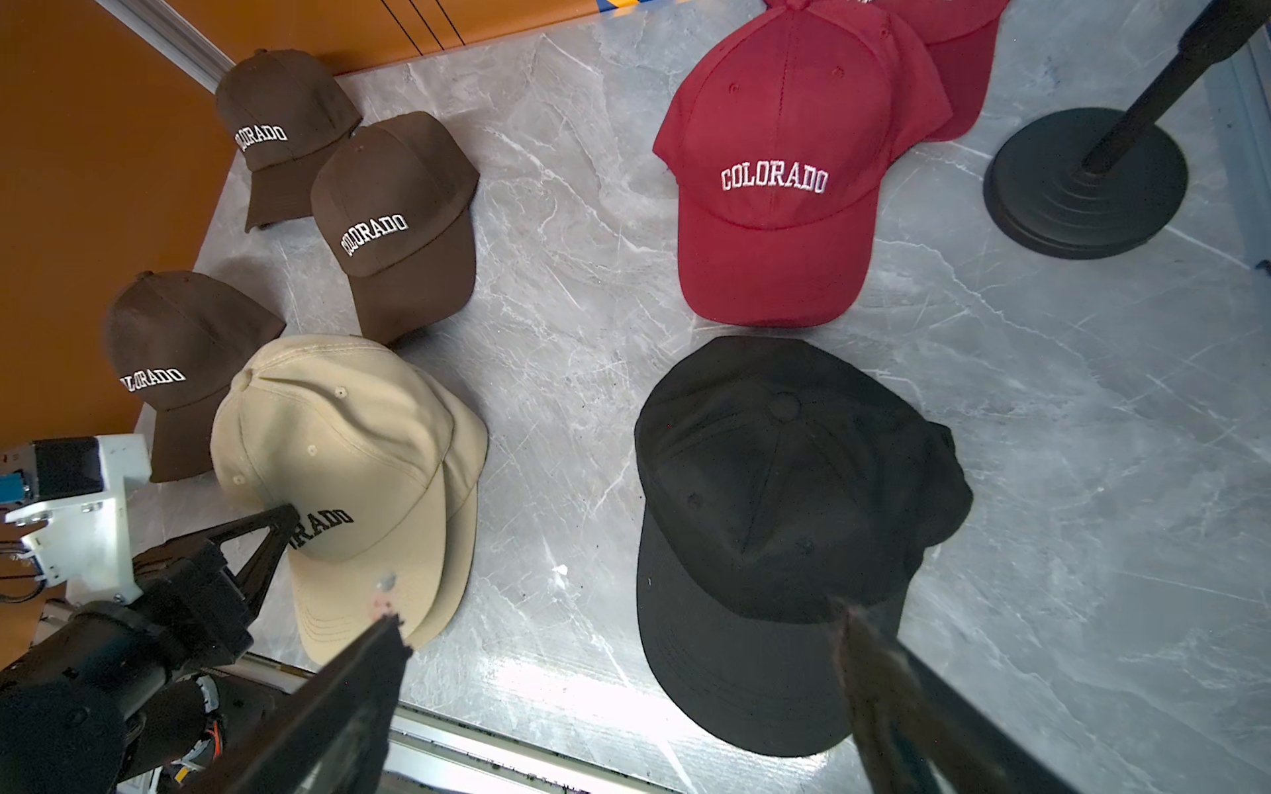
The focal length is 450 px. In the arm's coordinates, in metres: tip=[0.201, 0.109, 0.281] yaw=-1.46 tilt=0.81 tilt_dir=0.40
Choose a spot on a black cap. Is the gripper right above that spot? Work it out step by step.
Black cap: at (778, 495)
Where the gripper would land: (715, 575)
Offset right in the image ≈ 0.040 m
Offset up in the image ≈ 0.041 m
Image right, in the arm's axes = (cos(yaw), sin(yaw)) = (cos(-1.46), sin(-1.46)) = (0.111, -0.994)
Image up, in the arm's axes = (-sin(yaw), cos(yaw)) = (0.994, 0.111)
Move = offset right × image right + offset up × image up = 0.040 × (0.111, -0.994) + 0.041 × (0.994, 0.111) = (0.045, -0.035) m
New position = tip + move = (0.201, 0.109) + (0.045, -0.035) = (0.246, 0.074) m
Length of the move = √(0.045² + (-0.035)²) = 0.057 m
Lined up (within 0.02 m)? 0.057 ≥ 0.02, so no
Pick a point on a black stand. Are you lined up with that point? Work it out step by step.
Black stand: at (1085, 184)
Where the gripper would land: (715, 575)
Offset right in the image ≈ 0.272 m
Offset up in the image ≈ 0.247 m
Image right, in the arm's axes = (cos(yaw), sin(yaw)) = (cos(-1.46), sin(-1.46)) = (0.111, -0.994)
Image up, in the arm's axes = (-sin(yaw), cos(yaw)) = (0.994, 0.111)
Move = offset right × image right + offset up × image up = 0.272 × (0.111, -0.994) + 0.247 × (0.994, 0.111) = (0.276, -0.243) m
New position = tip + move = (0.201, 0.109) + (0.276, -0.243) = (0.477, -0.134) m
Length of the move = √(0.276² + (-0.243)²) = 0.368 m
Lined up (within 0.02 m)? 0.368 ≥ 0.02, so no
